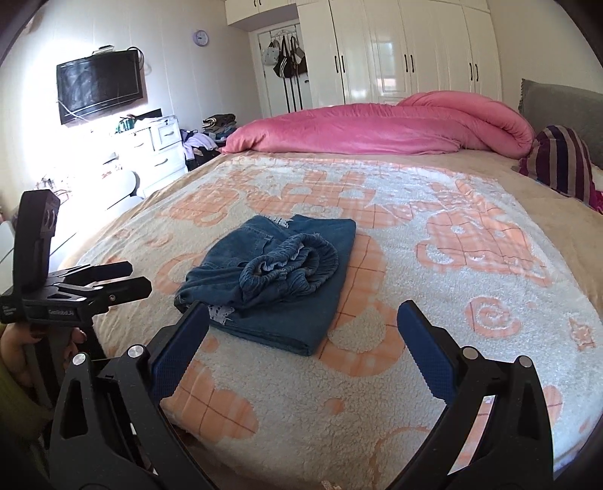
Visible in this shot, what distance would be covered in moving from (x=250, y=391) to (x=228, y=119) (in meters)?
2.583

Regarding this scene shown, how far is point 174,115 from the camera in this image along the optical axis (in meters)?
1.448

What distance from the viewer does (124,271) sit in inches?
8.56

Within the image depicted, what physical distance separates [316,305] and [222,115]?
2566mm

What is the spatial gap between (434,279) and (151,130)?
1.833 metres

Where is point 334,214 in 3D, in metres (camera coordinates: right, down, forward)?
(0.062, -0.048, 0.429)

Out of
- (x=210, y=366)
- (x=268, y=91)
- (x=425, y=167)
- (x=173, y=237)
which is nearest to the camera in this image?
(x=210, y=366)

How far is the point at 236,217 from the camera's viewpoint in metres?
0.467

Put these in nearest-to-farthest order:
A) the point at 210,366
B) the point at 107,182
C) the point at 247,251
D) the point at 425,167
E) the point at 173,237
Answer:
1. the point at 210,366
2. the point at 247,251
3. the point at 173,237
4. the point at 425,167
5. the point at 107,182

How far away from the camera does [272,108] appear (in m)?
3.212

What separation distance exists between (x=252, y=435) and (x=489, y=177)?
83.2 centimetres

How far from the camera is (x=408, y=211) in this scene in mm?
409

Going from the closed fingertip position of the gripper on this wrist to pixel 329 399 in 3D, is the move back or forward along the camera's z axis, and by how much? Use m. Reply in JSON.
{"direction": "forward", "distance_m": 0.033}

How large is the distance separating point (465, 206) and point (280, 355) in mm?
437

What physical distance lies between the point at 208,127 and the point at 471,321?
8.572 ft

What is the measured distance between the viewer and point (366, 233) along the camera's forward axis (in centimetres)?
36.5

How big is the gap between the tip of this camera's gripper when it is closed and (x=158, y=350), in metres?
0.083

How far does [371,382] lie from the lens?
6.55 inches

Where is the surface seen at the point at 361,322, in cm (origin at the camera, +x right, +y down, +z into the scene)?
(6.2, 8.5, 22.5)

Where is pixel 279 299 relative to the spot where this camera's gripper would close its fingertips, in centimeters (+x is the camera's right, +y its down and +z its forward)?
(-2.4, 2.5, 10.8)

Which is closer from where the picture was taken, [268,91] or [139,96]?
[139,96]

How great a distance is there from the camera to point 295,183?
593mm

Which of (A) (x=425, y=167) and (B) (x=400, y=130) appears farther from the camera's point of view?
(B) (x=400, y=130)

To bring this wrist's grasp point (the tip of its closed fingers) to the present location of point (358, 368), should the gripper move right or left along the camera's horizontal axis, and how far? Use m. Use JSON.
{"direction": "right", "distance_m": 0.050}

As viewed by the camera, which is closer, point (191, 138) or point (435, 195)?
point (435, 195)

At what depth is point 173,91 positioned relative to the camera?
1664 mm

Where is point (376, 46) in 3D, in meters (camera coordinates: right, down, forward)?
(0.832, -2.144, 1.803)
